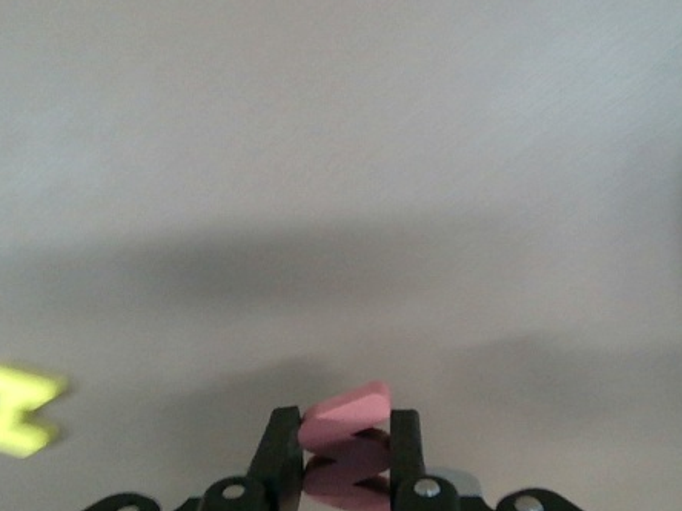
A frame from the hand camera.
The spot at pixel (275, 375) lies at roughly 0.234 m from the camera.
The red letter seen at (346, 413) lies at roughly 0.152 m from the camera.
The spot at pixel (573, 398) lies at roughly 0.218 m from the camera.
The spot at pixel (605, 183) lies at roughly 0.205 m from the camera.
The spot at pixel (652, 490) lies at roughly 0.218 m from the camera.
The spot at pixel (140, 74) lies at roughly 0.225 m from the camera.
